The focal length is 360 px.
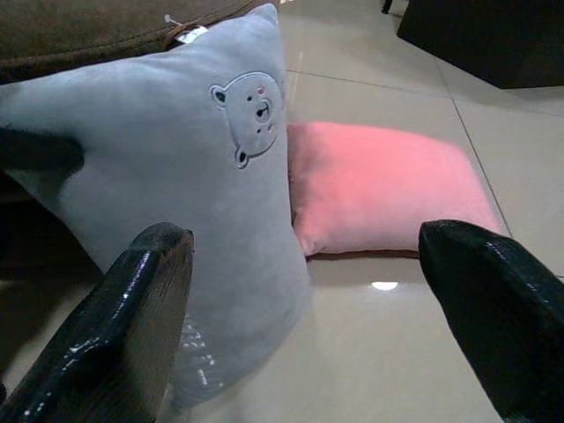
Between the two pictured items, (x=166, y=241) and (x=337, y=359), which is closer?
(x=166, y=241)

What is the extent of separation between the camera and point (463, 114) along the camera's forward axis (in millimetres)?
883

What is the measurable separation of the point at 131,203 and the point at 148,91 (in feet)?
0.274

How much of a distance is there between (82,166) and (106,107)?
0.045m

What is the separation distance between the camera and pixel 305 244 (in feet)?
1.665

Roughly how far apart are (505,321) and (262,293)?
33.8cm

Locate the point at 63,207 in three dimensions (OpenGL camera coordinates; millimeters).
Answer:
(-162, 1, -267)

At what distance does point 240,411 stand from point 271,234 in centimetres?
23.3

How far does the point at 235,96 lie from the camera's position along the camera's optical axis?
28.4 centimetres

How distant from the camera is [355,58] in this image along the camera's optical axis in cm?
97.6

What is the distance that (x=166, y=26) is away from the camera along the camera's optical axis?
31.6cm

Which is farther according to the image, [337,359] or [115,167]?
[337,359]

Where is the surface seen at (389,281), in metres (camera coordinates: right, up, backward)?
(0.168, -0.114, -0.565)

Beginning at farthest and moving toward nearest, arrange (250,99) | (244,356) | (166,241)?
(244,356) > (250,99) > (166,241)

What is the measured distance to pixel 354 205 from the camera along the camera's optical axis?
0.520 meters

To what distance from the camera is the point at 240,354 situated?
0.413 m

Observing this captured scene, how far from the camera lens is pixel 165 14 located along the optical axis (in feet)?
1.036

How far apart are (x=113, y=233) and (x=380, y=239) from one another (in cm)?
36.7

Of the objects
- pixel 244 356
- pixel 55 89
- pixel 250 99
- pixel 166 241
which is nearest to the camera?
pixel 166 241

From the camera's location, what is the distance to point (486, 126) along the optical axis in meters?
0.865

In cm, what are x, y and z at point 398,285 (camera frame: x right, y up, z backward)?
(18.3, -12.1, -56.4)

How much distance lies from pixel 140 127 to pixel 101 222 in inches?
3.13

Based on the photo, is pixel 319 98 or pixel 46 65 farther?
pixel 319 98
